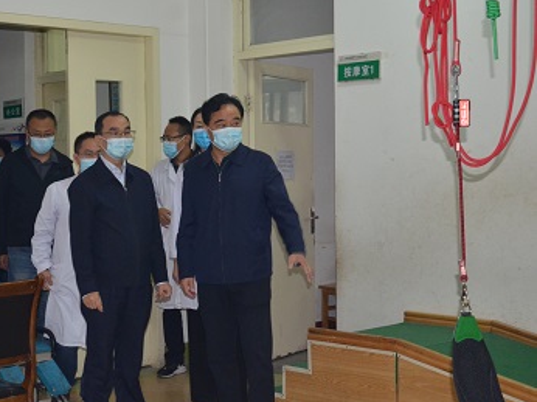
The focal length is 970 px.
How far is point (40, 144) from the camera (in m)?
5.707
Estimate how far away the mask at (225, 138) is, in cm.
480.0
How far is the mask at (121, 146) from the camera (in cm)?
485.0
